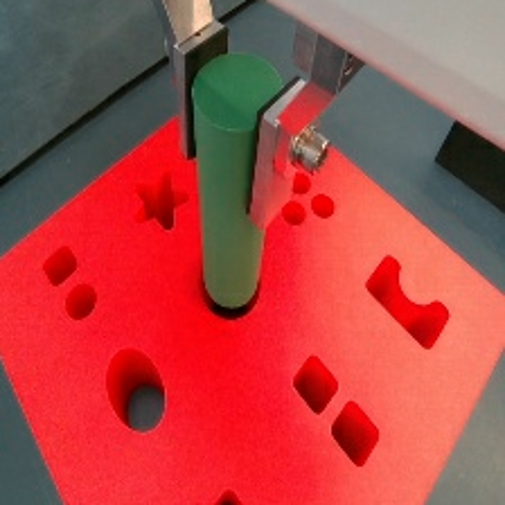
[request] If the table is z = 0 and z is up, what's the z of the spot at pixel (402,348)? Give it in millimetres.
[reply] 49 millimetres
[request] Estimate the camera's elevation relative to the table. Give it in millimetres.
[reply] 231 millimetres
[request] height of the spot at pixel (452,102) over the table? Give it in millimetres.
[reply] 189 millimetres
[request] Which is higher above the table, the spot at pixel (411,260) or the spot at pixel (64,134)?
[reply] The spot at pixel (411,260)
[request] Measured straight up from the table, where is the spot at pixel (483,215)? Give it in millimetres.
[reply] 0 millimetres
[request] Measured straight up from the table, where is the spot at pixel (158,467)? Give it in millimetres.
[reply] 49 millimetres
